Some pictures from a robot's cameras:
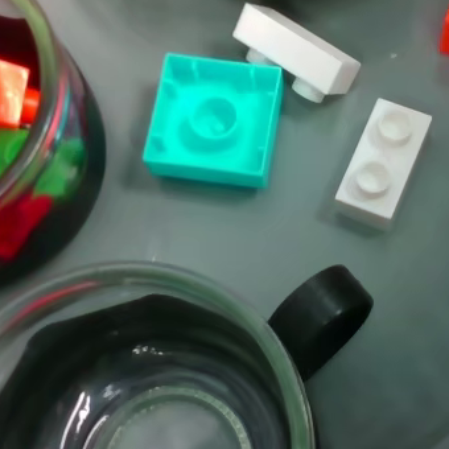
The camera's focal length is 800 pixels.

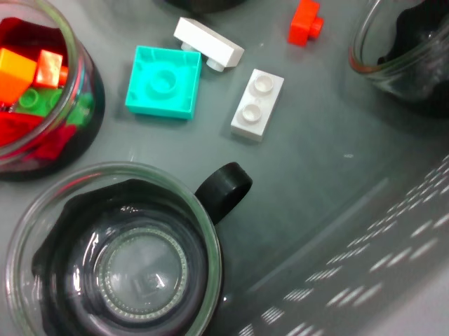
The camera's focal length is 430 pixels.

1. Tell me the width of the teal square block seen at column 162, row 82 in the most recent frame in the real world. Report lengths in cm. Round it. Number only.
3
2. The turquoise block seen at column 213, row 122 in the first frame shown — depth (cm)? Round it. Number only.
21
